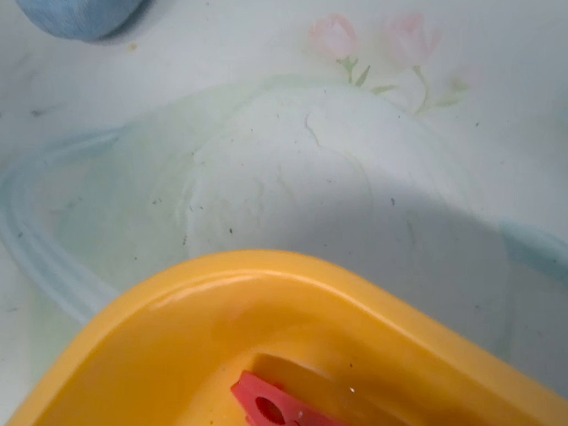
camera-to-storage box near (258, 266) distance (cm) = 9
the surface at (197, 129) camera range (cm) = 19
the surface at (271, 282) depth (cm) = 9
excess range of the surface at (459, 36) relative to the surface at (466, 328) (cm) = 5
